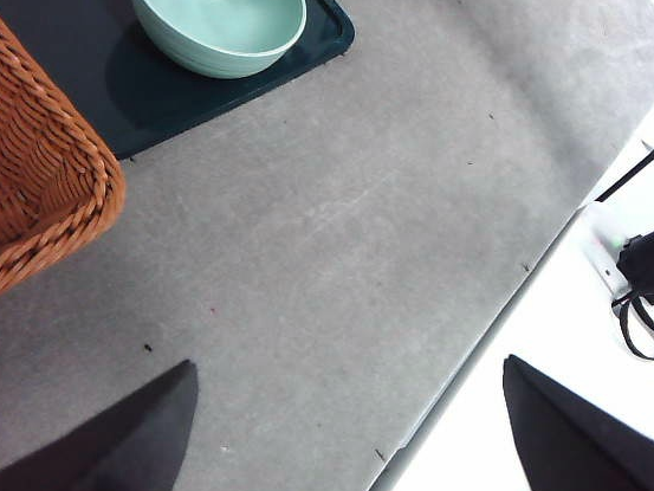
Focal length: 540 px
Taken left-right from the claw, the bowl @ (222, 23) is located 102mm to the left.
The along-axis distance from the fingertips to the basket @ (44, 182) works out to 180mm.
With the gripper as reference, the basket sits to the left.
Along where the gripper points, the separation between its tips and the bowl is 349mm.
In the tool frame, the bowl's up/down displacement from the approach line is 85mm up.
